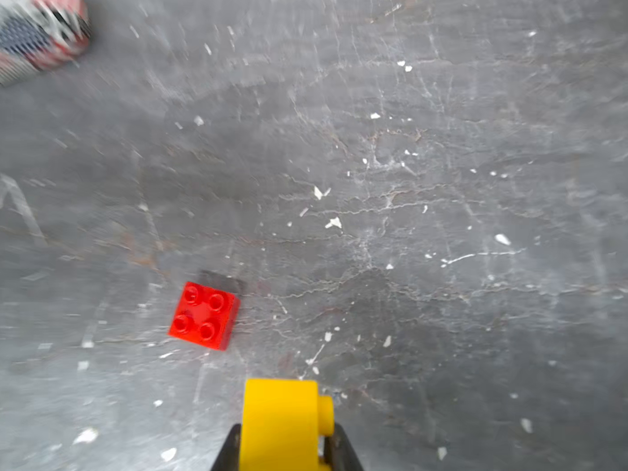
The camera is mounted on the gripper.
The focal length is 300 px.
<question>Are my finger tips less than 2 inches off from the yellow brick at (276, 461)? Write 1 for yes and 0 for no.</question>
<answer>1</answer>
